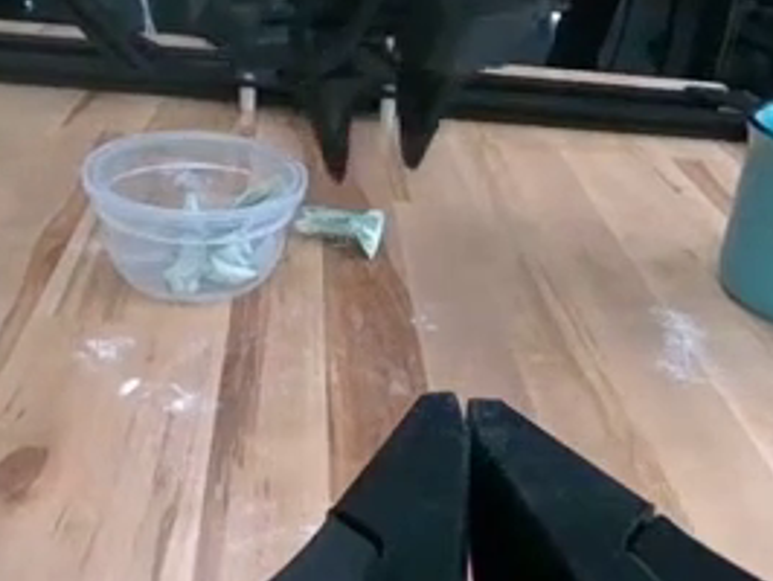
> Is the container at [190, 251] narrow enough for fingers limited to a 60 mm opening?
no
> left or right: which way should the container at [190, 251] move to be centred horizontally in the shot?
right
